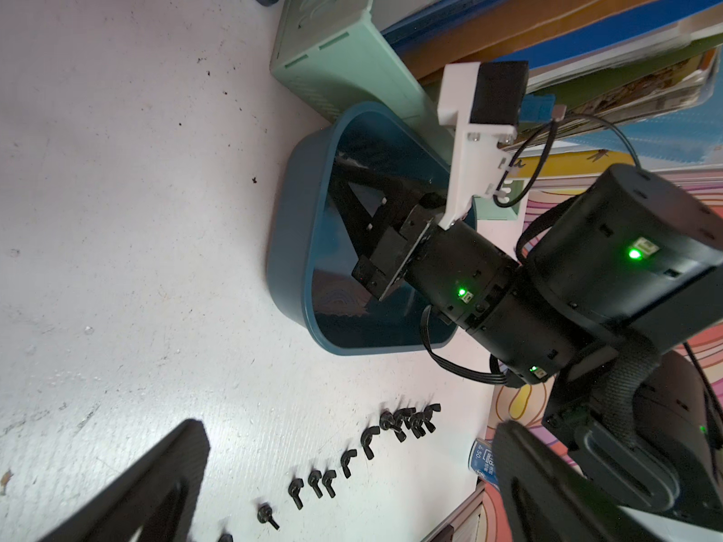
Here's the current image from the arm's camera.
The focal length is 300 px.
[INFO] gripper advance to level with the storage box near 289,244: 12.1 cm.
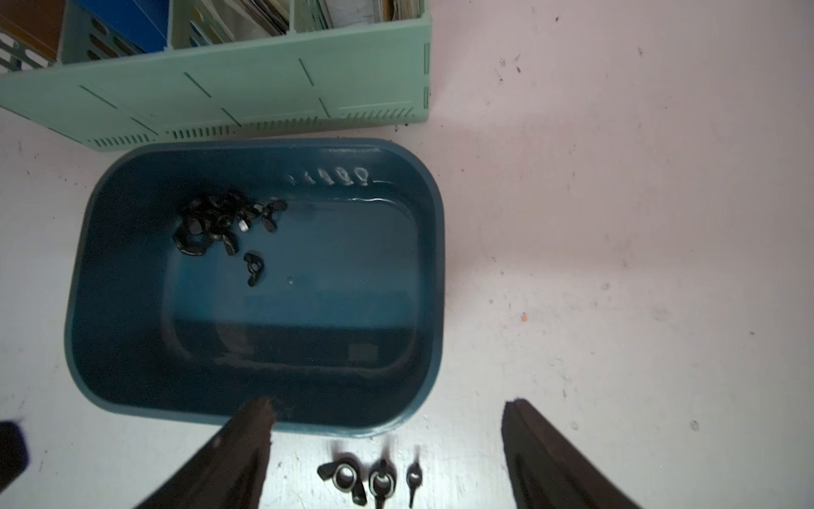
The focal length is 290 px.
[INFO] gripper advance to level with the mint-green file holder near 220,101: 18.7 cm.
